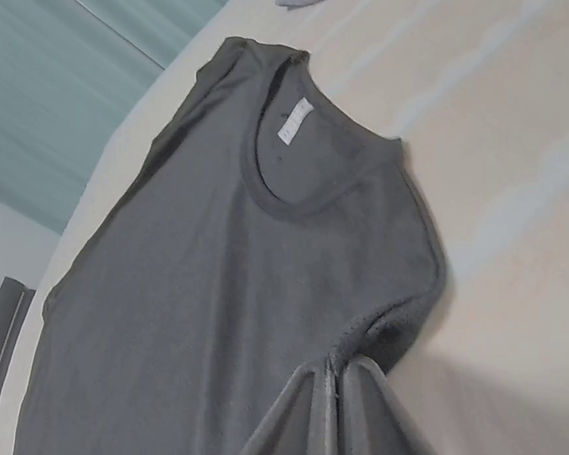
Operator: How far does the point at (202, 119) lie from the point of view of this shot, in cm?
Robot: Its depth is about 38.6 cm.
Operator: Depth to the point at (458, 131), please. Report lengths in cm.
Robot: Somewhere near 12.4 cm.
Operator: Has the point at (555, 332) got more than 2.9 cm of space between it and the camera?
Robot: Yes.
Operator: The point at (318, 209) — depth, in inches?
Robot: 6.3 in, roughly.
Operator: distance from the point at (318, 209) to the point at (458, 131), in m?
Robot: Estimated: 0.072 m.
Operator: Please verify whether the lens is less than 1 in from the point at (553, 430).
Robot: No.
